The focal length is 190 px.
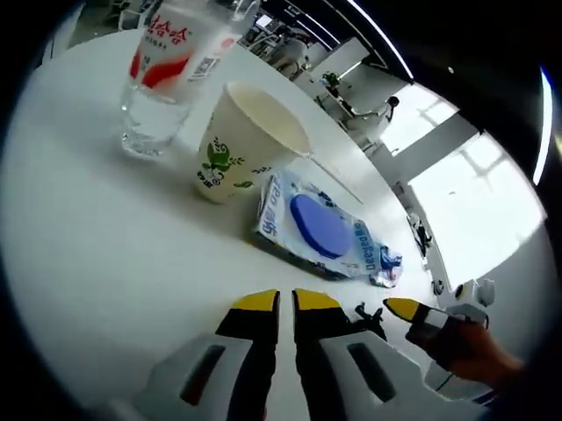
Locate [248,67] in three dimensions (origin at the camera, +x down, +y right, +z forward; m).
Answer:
(-0.417, -0.111, 0.418)

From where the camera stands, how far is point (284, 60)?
5.385 ft

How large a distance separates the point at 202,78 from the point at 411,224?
5.286 ft

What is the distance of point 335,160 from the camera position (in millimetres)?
453

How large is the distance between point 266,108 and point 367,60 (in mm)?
6655

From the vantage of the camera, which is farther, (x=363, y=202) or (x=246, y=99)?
(x=363, y=202)

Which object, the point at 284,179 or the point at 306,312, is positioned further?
the point at 284,179

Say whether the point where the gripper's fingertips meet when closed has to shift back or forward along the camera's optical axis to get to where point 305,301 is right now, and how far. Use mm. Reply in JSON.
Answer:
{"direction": "back", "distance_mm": 45}

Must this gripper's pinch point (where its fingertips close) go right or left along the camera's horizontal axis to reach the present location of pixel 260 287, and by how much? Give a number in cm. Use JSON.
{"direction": "left", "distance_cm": 1.8}

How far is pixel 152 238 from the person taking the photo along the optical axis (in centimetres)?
9.6

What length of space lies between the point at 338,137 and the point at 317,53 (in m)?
5.25

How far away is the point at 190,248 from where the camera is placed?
0.368 ft

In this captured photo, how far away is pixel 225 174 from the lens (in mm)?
116

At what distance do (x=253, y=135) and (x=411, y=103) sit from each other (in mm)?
4409

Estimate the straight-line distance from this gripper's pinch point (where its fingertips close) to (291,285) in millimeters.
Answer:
40

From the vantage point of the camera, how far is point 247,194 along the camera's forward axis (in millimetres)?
176

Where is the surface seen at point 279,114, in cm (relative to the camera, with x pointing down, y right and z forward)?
(-7.4, -0.6, 13.1)

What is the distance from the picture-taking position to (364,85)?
421.9cm

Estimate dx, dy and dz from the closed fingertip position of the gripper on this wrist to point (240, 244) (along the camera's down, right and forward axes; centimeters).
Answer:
(-2.2, -3.5, 1.9)

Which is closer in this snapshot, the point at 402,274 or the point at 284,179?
the point at 284,179

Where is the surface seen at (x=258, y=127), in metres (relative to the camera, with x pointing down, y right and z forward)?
(-0.042, -0.015, 0.088)

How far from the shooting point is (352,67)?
419.0cm

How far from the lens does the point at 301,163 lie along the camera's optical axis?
297 mm

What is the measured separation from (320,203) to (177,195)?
0.622 ft

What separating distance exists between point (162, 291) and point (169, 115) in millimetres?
109

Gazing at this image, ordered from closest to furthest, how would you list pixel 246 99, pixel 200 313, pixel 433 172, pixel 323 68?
1. pixel 200 313
2. pixel 246 99
3. pixel 433 172
4. pixel 323 68

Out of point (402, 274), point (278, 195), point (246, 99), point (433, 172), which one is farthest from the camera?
point (433, 172)
